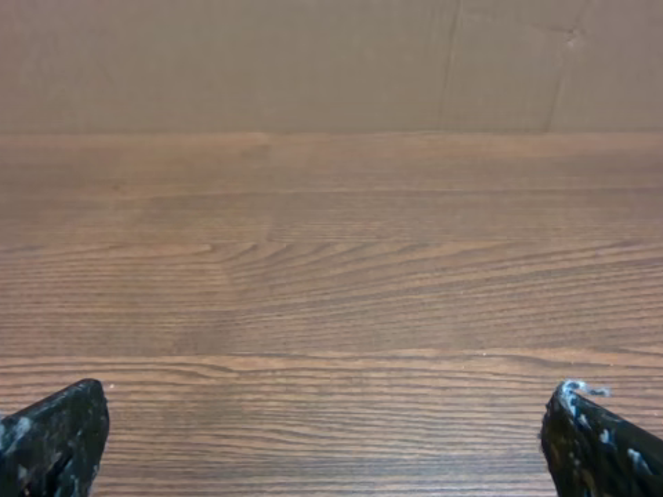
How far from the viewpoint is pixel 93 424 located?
90 mm

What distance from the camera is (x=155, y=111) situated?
1.882ft

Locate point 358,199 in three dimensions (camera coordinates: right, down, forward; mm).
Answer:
(27, -49, 447)

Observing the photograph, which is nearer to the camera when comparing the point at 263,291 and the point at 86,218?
the point at 263,291

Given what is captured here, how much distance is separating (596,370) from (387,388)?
13.2cm

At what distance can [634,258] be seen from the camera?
37.0cm

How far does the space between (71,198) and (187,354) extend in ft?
0.858

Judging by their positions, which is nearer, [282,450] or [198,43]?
[282,450]

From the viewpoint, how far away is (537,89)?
56.9 cm

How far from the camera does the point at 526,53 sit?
54.4 centimetres

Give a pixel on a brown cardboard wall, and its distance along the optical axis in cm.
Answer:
[330, 62], 54.6 cm

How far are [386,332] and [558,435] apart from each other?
8.38 inches

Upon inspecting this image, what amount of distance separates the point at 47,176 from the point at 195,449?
0.393 metres

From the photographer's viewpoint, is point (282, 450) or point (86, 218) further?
point (86, 218)

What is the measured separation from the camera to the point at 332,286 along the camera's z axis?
1.117ft

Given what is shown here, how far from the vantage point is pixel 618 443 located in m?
0.072

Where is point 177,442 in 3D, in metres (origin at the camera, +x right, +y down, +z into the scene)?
(-0.082, 0.103, 0.237)

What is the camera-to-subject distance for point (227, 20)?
518 mm
